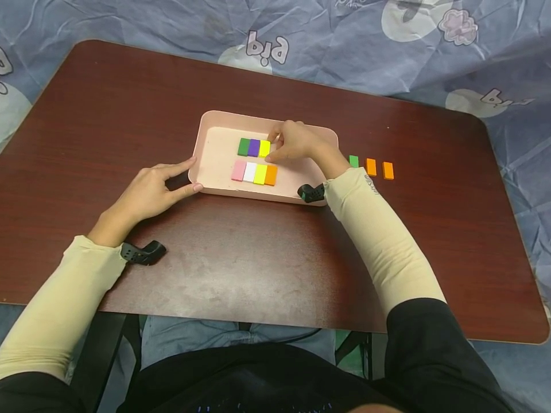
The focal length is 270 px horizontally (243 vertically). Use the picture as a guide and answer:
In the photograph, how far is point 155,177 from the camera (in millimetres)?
401

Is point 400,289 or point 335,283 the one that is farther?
point 335,283

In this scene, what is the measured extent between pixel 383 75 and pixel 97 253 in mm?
739

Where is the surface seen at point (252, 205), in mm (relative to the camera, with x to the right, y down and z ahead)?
(-43, -2, 498)

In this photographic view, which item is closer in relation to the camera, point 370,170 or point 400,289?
point 400,289

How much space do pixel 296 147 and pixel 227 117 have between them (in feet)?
0.586

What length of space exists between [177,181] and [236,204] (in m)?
0.120

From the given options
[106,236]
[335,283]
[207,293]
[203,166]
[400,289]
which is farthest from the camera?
[203,166]

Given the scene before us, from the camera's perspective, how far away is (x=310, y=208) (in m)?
0.520

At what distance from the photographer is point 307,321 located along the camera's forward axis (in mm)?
426

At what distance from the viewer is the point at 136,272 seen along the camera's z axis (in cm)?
41.5

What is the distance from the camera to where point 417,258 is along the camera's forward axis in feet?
1.074

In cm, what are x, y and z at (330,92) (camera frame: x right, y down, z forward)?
(14.4, -33.4, 70.8)

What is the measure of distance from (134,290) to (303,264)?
0.266m

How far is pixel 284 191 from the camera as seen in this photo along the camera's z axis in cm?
50.8

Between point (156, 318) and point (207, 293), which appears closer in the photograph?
point (207, 293)

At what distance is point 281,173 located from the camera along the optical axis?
0.526m

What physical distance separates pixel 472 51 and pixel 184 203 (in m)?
0.640

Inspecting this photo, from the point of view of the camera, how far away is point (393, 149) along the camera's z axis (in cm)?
60.6

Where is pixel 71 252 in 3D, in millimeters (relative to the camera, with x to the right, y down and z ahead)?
(-264, 65, 353)

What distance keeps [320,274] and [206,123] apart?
38.8 cm

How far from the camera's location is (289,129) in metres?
0.470

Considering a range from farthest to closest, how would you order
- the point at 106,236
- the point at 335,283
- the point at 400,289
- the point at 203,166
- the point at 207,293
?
the point at 203,166 > the point at 335,283 > the point at 207,293 > the point at 106,236 > the point at 400,289
